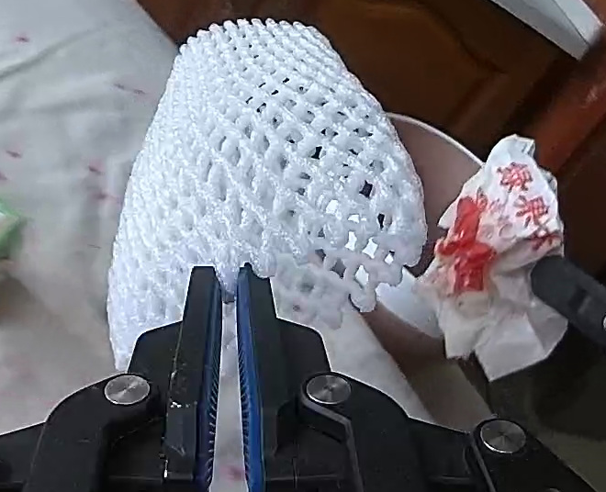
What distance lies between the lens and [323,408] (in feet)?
0.270

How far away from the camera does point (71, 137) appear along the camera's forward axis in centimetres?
29.9

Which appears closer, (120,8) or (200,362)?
(200,362)

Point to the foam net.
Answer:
(263, 168)

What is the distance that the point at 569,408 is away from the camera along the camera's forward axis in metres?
1.352

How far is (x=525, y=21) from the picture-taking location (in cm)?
72.4

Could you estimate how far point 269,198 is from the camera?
5.46 inches

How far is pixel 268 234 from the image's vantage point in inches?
5.41

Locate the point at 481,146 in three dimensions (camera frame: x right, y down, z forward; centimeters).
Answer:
(30.4, -15.7, 91.7)

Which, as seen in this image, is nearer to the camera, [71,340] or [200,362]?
[200,362]

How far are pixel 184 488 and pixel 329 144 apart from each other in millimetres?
95

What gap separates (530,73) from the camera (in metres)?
0.813

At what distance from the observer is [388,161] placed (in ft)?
0.473

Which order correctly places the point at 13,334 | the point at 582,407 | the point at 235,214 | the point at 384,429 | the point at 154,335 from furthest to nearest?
the point at 582,407 → the point at 13,334 → the point at 235,214 → the point at 154,335 → the point at 384,429

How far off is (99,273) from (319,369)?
7.50 inches

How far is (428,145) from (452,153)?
0.077 feet

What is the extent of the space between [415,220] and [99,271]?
0.171m

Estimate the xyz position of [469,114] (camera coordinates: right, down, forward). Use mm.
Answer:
(273, -202, 874)

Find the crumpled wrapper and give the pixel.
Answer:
(498,241)
